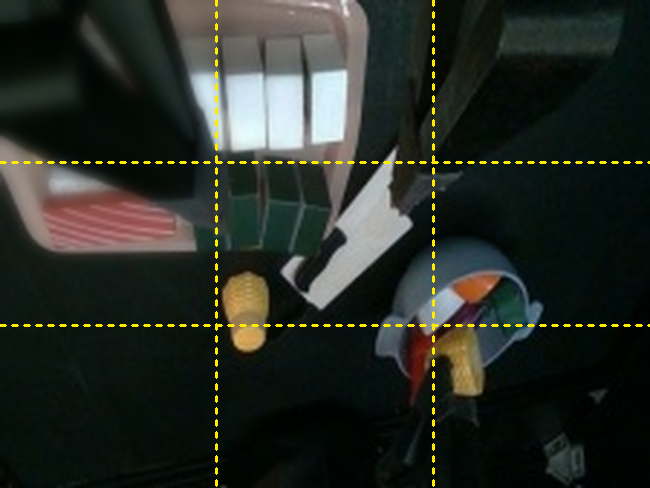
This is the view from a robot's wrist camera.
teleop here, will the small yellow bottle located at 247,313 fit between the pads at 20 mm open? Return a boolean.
False

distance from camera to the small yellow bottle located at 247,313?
The depth is 373 mm.

